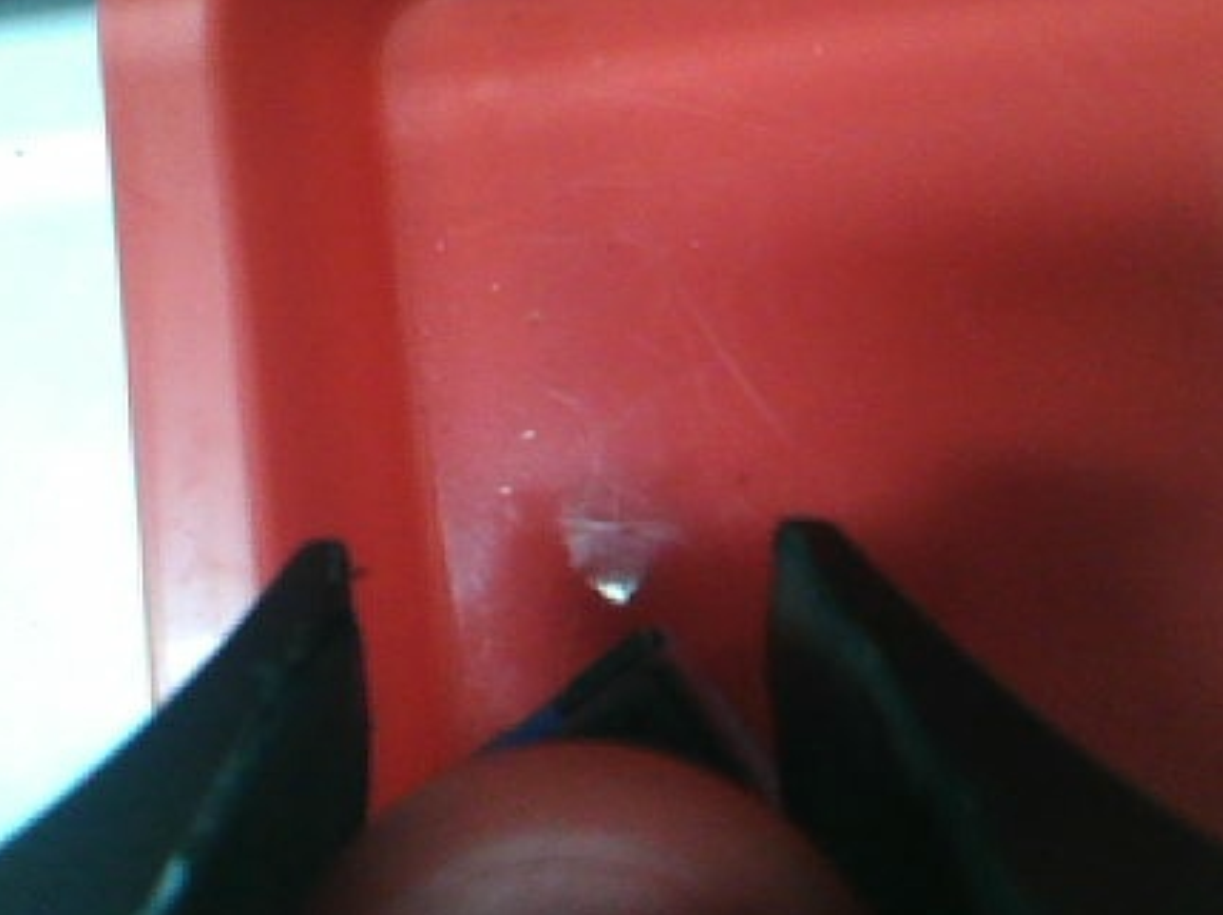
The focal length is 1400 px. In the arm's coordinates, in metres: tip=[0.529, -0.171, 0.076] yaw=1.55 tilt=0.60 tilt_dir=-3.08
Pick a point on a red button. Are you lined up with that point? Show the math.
Red button: at (591, 865)
Going straight down, the gripper lands at: (606, 635)
Gap right in the picture ≈ 0.001 m
Gap up in the picture ≈ -0.012 m
Picture right, in the arm's axes = (cos(yaw), sin(yaw)) = (cos(1.55), sin(1.55)) = (0.021, 1.000)
Picture up, in the arm's axes = (-sin(yaw), cos(yaw)) = (-1.000, 0.021)
Move = gap right × picture right + gap up × picture up = 0.001 × (0.021, 1.000) + (-0.012) × (-1.000, 0.021) = (0.012, 0.001) m
Goal = tip + move = (0.529, -0.171) + (0.012, 0.001) = (0.541, -0.170) m
Length of the move = √(0.012² + 0.001²) = 0.012 m
Lined up (within 0.02 m)? 0.012 < 0.02, so yes
